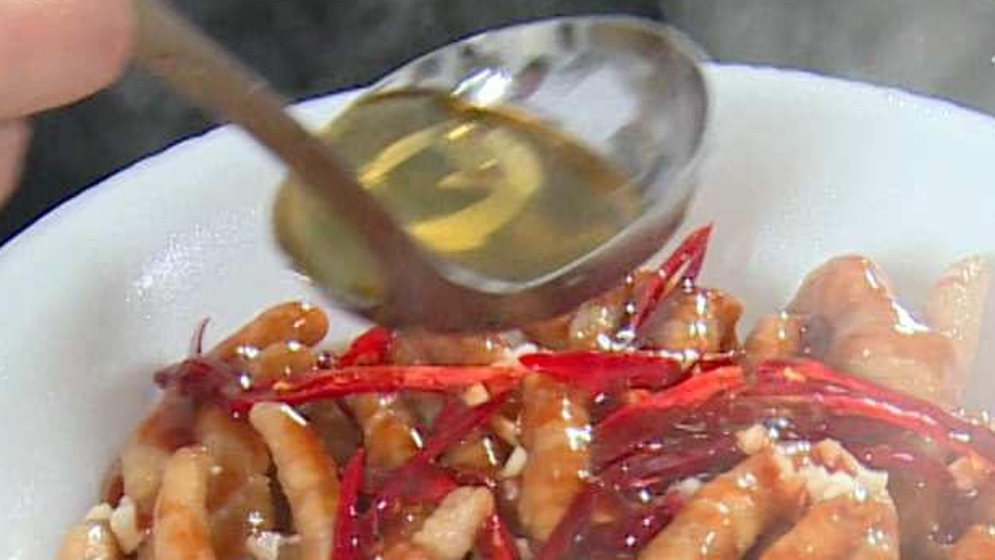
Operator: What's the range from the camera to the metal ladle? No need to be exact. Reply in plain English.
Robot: The metal ladle sits about 55cm away.
